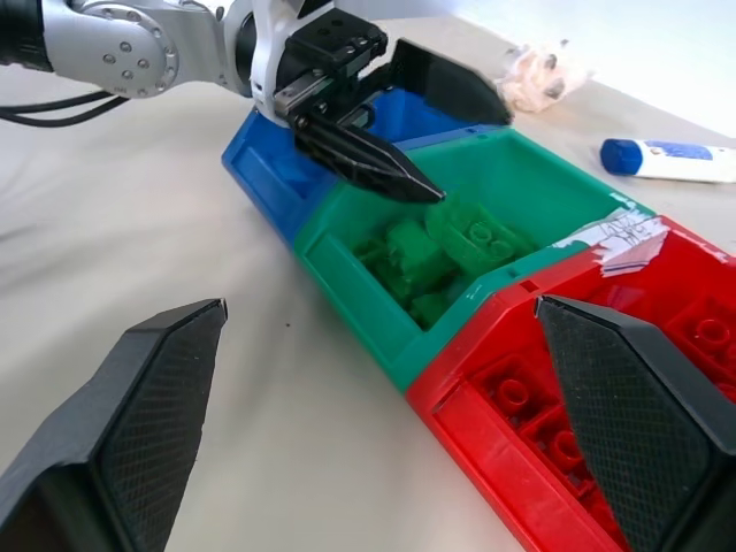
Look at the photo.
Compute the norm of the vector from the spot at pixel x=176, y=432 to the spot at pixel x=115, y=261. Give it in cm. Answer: Best guess: 27.7 cm.
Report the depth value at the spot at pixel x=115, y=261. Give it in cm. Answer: 31.3 cm.
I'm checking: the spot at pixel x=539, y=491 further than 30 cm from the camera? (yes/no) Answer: No.
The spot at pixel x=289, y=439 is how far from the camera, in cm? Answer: 22.5 cm, roughly.
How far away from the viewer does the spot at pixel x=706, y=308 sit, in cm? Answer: Somewhere near 24.7 cm.
